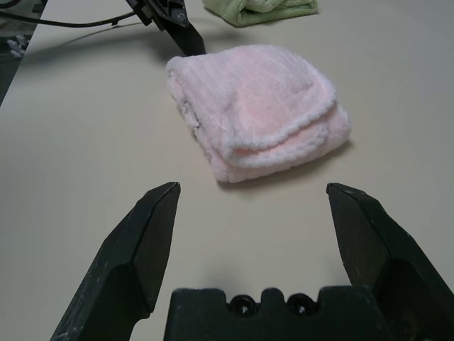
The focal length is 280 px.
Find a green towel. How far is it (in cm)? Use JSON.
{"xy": [238, 12], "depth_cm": 43.0}
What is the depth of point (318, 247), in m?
0.18
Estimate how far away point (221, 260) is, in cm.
17.5
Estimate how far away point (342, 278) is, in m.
0.17
